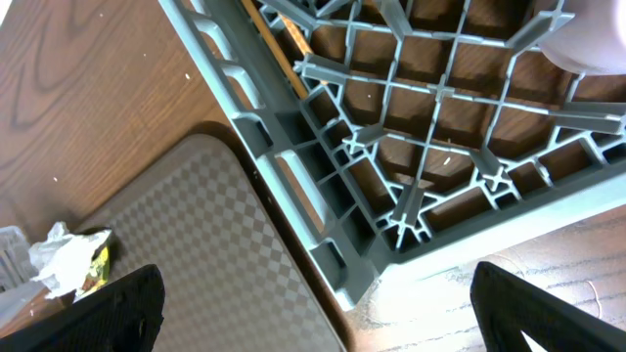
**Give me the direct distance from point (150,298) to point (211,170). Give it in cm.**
25.9

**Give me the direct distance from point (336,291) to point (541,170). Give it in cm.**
16.0

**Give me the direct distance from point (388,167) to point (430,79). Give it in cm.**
7.6

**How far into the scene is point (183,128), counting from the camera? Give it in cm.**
34.5

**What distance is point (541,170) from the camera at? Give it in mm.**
213

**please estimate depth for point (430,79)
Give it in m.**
0.242

